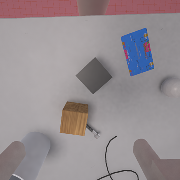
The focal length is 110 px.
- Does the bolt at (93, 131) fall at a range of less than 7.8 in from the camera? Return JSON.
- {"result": false}
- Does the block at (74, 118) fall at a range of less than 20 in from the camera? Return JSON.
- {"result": true}
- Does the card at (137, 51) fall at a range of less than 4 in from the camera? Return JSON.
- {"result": false}
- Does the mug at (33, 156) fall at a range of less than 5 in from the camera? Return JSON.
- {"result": false}
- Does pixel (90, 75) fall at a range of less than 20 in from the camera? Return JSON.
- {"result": true}
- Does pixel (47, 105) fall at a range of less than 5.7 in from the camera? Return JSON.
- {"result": false}
